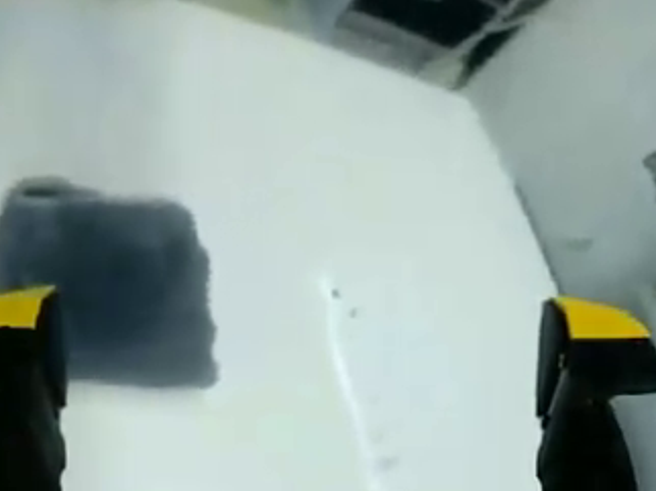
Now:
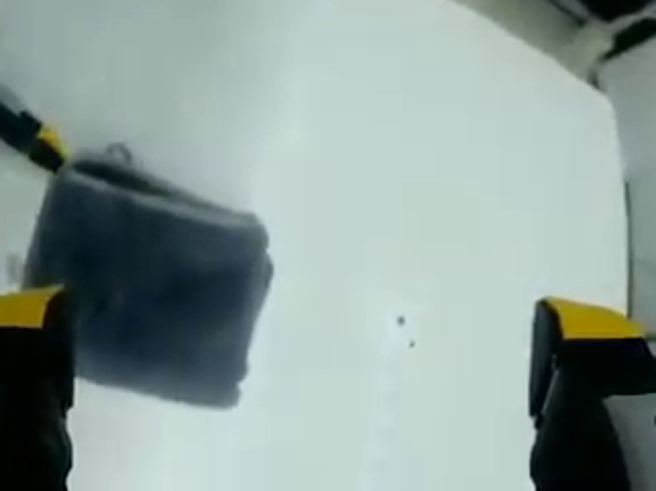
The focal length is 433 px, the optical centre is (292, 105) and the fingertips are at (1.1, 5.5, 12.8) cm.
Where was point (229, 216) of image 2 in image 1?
[170, 212]
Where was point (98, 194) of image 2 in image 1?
[49, 210]
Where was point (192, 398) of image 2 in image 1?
[171, 386]
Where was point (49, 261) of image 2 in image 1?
[16, 274]
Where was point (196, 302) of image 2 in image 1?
[159, 297]
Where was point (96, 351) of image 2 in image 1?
[75, 350]
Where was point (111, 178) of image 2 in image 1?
[58, 195]
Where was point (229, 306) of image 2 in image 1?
[188, 298]
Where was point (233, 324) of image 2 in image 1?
[195, 315]
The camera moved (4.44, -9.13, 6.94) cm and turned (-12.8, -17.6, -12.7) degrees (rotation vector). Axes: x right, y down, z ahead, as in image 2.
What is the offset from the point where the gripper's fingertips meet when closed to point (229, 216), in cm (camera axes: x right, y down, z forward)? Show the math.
In image 1: (170, 212)
Lens distortion: small
With the camera's turn undone = (170, 212) rotated by (12.8, 17.6, 12.7) degrees = (298, 98)
Shift in y = 98 − 216 = -118 px
Pixels from centre = 98 − 105 = -7 px
Depth = (focal length × move down − pixels from centre × move ahead) ÷ shift = (433 × (-9.13) − (-7) × 6.94) ÷ (-118) = (-3953.29 − (-48.58)) ÷ (-118) = -3904.71 ÷ (-118) = 33.1 cm
Right of the camera ≈ -5.0 cm
Down from the camera ≈ 8.8 cm
From the fingertips = (right, down, depth) − fingertips = (-5.0, 8.8, 33.1) − (1.1, 5.5, 12.8) = (-6.1, 3.3, 20.3) cm
Would the fingertips close on that exact spot? no
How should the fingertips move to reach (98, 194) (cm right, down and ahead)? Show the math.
In image 1: (49, 210)
Lens distortion: large, but it has little effect on this depth
With the camera's turn undone = (49, 210) rotated by (12.8, 17.6, 12.7) degrees = (200, 70)
Shift in y = 70 − 194 = -124 px
Pixels from centre = 70 − 105 = -35 px
Depth = (focal length × move down − pixels from centre × move ahead) ÷ shift = (433 × (-9.13) − (-35) × 6.94) ÷ (-124) = (-3953.29 − (-242.9)) ÷ (-124) = -3710.39 ÷ (-124) = 29.9 cm
Right of the camera ≈ -14.6 cm
Down from the camera ≈ 6.7 cm
From the fingertips = (right, down, depth) − fingertips = (-14.6, 6.7, 29.9) − (1.1, 5.5, 12.8) = (-15.7, 1.2, 17.1) cm
Would the fingertips close on that exact spot? no
